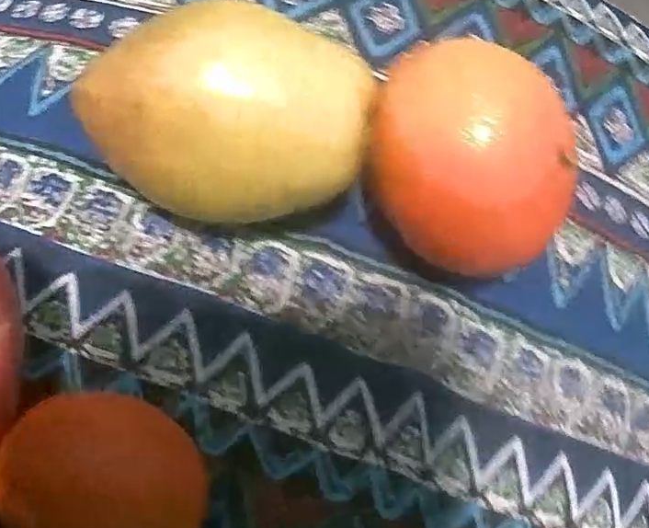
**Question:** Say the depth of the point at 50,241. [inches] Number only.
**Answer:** 6.1

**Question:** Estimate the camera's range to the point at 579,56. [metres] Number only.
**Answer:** 0.221

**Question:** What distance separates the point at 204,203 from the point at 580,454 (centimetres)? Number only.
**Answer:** 13.5

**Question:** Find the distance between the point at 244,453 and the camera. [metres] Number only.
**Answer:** 0.142

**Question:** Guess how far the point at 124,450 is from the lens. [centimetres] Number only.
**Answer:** 9.8

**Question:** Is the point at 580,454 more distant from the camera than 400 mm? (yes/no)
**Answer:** no

